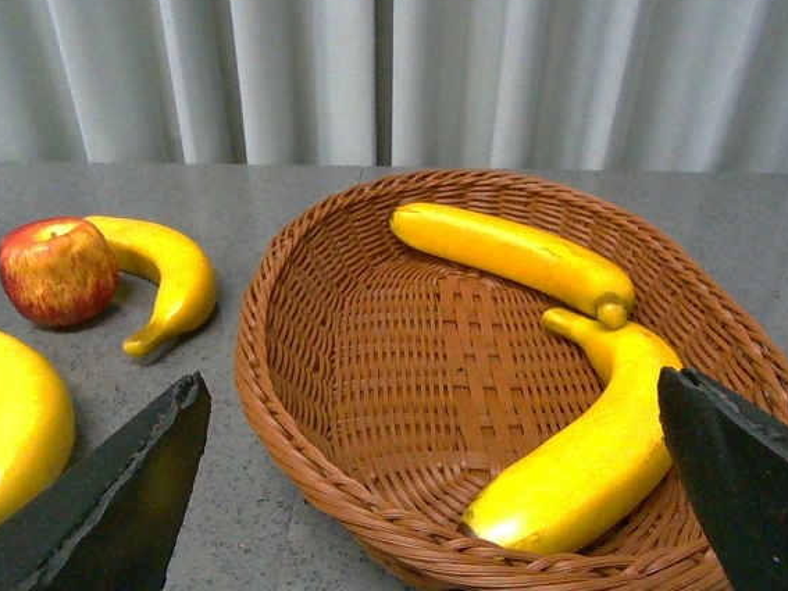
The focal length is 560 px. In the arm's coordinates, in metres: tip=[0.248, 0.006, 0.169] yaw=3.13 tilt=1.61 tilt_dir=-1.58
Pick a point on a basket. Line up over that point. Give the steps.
Basket: at (400, 371)
Where the gripper would land: below the image
Error right in the image: about 0.006 m
Error up in the image: about 0.181 m
Image right, in the arm's axes = (cos(yaw), sin(yaw)) = (cos(3.13), sin(3.13)) = (-1.000, 0.012)
Image up, in the arm's axes = (-sin(yaw), cos(yaw)) = (-0.012, -1.000)
Move = error right * image right + error up * image up = 0.006 * (-1.000, 0.012) + 0.181 * (-0.012, -1.000) = (-0.008, -0.181) m
Goal = tip + move = (0.248, 0.006) + (-0.008, -0.181) = (0.240, -0.175) m
Length of the move = sqrt((-0.008)^2 + (-0.181)^2) = 0.181 m
Already lined up (within 0.02 m)? 0.181 >= 0.02, so no
